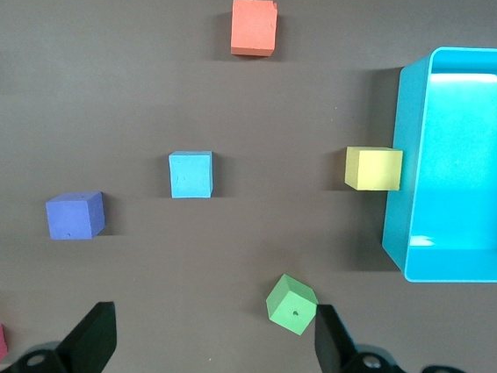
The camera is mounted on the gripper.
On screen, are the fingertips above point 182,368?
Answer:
Yes.
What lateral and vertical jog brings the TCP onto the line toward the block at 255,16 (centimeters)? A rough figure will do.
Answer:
The offset is 3 cm to the right and 25 cm up.
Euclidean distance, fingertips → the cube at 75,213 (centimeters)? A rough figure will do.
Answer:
41 cm.
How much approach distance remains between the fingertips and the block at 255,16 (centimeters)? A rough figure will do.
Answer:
Still 32 cm.
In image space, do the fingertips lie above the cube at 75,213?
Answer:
No.
